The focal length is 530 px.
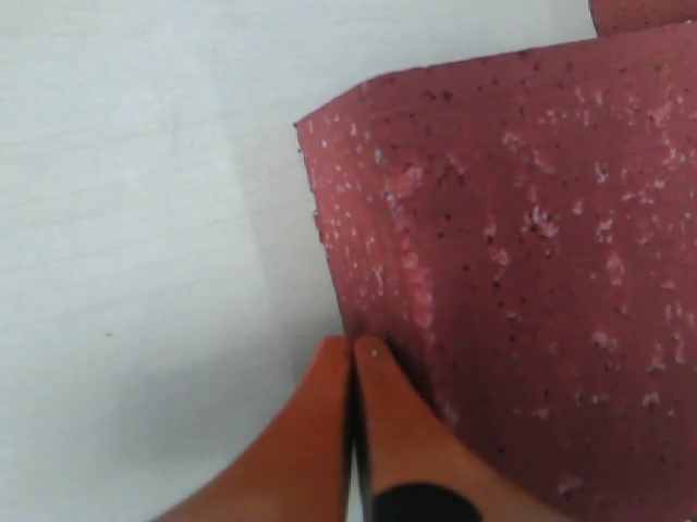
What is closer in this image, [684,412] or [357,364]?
[357,364]

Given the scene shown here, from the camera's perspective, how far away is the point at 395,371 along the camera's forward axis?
0.321 feet

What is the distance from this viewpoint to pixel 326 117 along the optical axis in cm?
12.0

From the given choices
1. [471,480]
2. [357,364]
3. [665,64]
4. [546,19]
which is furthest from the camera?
[546,19]

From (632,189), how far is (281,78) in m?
0.089

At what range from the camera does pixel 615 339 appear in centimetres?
11.7

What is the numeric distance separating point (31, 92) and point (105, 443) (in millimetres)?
83

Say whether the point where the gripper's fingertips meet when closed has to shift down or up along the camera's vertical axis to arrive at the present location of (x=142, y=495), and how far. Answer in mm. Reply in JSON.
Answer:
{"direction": "down", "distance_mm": 31}

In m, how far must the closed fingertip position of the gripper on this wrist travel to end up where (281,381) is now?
0.032

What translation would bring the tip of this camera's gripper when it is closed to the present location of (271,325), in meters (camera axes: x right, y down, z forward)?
(-0.022, -0.008, 0.023)

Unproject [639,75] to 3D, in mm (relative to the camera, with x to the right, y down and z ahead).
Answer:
(64, -35, 119)

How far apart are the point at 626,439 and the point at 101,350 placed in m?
0.121

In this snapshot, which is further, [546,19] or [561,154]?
[546,19]

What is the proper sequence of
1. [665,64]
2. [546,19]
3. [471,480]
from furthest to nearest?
[546,19] → [665,64] → [471,480]

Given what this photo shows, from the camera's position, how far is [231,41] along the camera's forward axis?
137 millimetres

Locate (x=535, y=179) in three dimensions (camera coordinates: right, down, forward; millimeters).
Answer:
(39, -12, 110)

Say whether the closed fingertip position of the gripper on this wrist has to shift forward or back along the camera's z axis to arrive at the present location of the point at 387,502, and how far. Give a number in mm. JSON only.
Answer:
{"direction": "back", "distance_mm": 59}

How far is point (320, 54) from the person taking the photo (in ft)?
0.480

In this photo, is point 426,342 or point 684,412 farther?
point 684,412

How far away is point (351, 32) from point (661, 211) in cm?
9.1

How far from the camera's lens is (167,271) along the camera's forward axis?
0.133 m

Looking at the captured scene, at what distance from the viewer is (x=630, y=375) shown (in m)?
0.118

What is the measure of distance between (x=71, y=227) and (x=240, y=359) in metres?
0.052

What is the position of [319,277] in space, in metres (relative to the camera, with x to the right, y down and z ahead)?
(-0.007, 0.011, 0.147)

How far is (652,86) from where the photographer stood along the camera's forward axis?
120mm

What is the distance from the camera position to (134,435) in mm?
131

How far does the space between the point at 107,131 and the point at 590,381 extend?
0.401 ft
